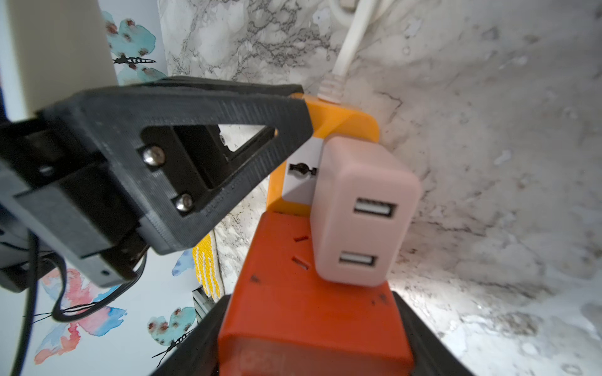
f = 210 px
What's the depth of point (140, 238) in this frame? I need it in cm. 8.7
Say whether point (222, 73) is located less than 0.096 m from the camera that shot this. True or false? False.
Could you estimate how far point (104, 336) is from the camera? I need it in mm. 390
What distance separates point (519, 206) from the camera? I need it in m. 0.085
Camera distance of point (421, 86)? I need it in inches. 4.1
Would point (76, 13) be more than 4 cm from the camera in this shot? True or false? True.
